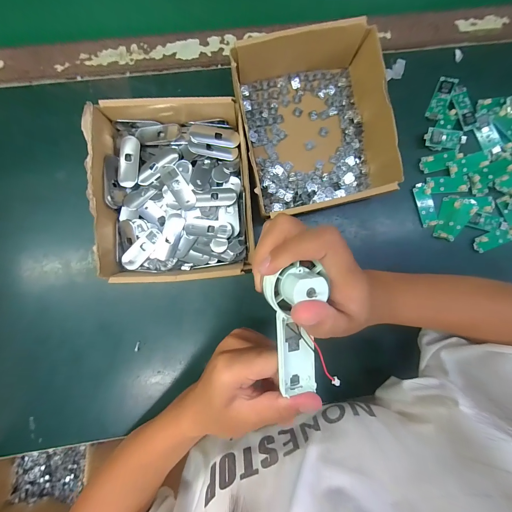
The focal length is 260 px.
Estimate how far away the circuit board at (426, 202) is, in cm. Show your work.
Opposite edges: (419, 182), (431, 226)
Physical size ≈ 5.3 cm
Size in the image = √((431 - 419)² + (226 - 182)²) = 46 px
Depth = focal length × physical size / size in the image = 260 × 5.3 / 46 = 30.0 cm
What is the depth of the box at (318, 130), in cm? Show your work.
Opposite edges: (297, 27), (334, 206)
Physical size ≈ 19.1 cm
Size in the image = √((334 - 297)² + (206 - 27)²) = 183 px
Depth = focal length × physical size / size in the image = 260 × 19.1 / 183 = 27.1 cm
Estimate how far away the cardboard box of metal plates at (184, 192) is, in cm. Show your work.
Opposite edges: (169, 97), (169, 281)
Physical size ≈ 18.8 cm
Size in the image = 281 - 97 = 184 px
Depth = focal length × physical size / size in the image = 260 × 18.8 / 184 = 26.6 cm
